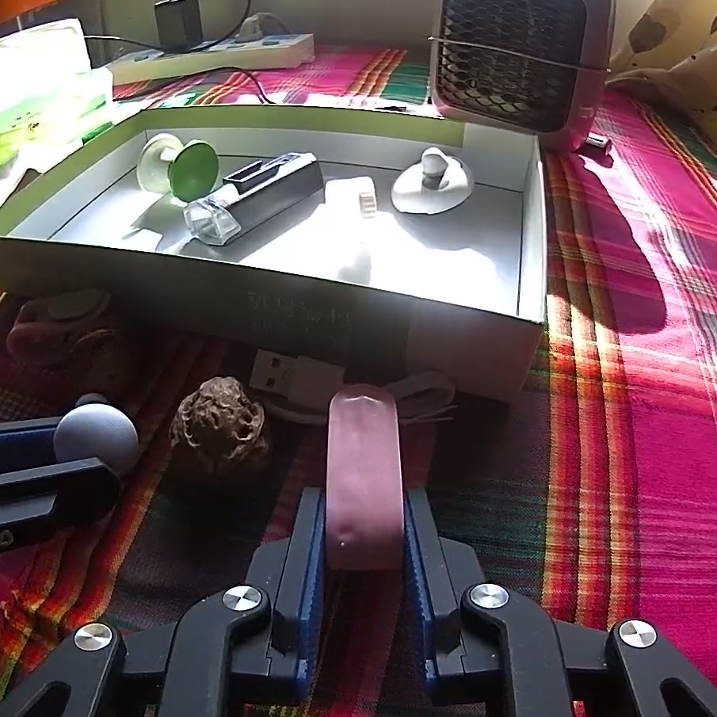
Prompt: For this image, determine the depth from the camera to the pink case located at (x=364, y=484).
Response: Approximately 0.110 m

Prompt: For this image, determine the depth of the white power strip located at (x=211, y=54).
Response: Approximately 0.413 m

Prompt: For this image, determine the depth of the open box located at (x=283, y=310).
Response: Approximately 0.145 m

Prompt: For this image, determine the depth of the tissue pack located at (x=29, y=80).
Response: Approximately 0.281 m

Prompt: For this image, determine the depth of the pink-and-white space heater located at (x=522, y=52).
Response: Approximately 0.233 m

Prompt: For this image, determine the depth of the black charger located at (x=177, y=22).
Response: Approximately 0.404 m

